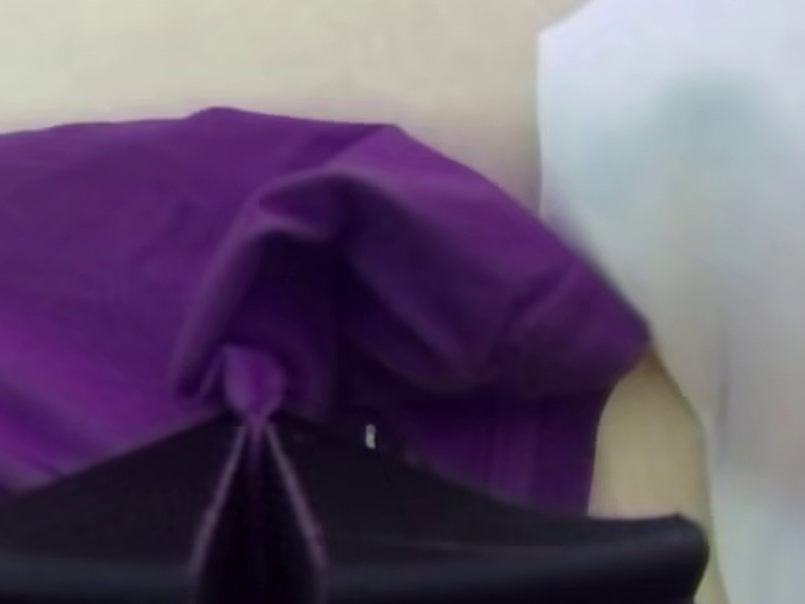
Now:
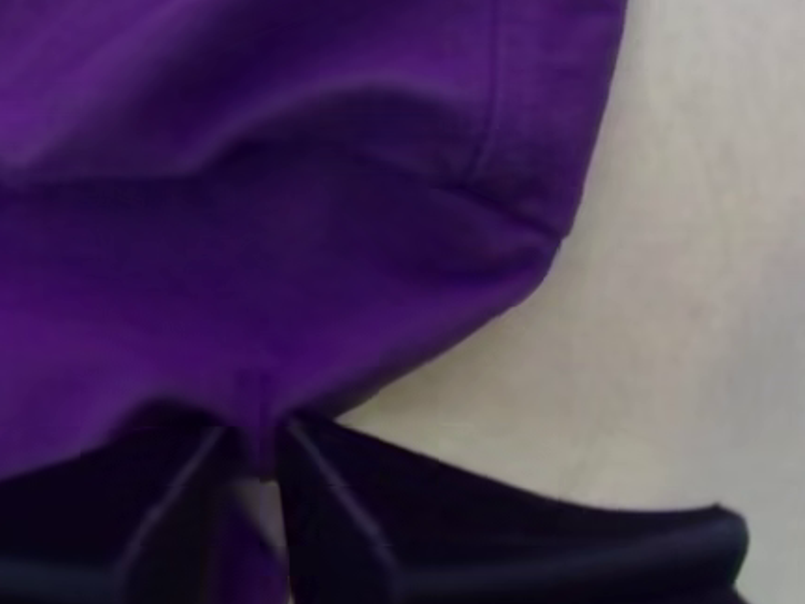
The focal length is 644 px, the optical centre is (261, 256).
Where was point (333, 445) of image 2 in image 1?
on the gripper
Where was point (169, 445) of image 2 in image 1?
on the gripper
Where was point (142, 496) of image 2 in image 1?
on the gripper
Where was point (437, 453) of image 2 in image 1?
out of view
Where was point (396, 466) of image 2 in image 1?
on the gripper
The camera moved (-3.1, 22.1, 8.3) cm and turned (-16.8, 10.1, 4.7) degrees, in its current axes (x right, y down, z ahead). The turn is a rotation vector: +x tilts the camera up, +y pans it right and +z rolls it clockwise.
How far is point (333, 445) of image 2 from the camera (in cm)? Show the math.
Same point in image 1: it moves with the camera, so can't triangulate
Depth ≈ 7.9 cm
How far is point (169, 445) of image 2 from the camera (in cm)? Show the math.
Same point in image 1: it moves with the camera, so can't triangulate
Depth ≈ 8.3 cm
